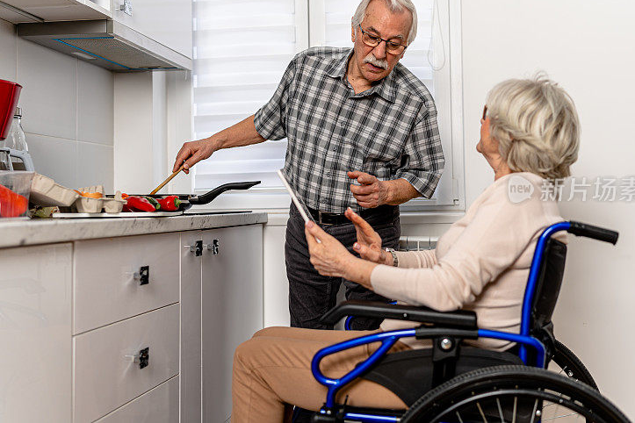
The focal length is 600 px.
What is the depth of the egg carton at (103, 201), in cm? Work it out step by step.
Endpoints: (74, 202), (125, 203)
Real span ~ 13.1 cm
Span in the image = sqrt((125 - 74)**2 + (203 - 202)**2) = 51 px
Distance = focal length * real span / span in the image = 600 * 13.1 / 51 = 154.1 cm
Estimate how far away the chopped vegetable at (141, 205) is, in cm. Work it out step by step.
Endpoints: (125, 206), (155, 206)
Real span ~ 8.5 cm
Span in the image = 155 - 125 = 30 px
Distance = focal length * real span / span in the image = 600 * 8.5 / 30 = 170.0 cm
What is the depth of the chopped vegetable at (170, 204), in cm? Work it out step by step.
Endpoints: (158, 202), (181, 202)
Real span ~ 6.8 cm
Span in the image = 181 - 158 = 23 px
Distance = focal length * real span / span in the image = 600 * 6.8 / 23 = 177.4 cm
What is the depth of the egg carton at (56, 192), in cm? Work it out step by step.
Endpoints: (32, 177), (78, 198)
Real span ~ 12.0 cm
Span in the image = sqrt((78 - 32)**2 + (198 - 177)**2) = 51 px
Distance = focal length * real span / span in the image = 600 * 12.0 / 51 = 141.2 cm
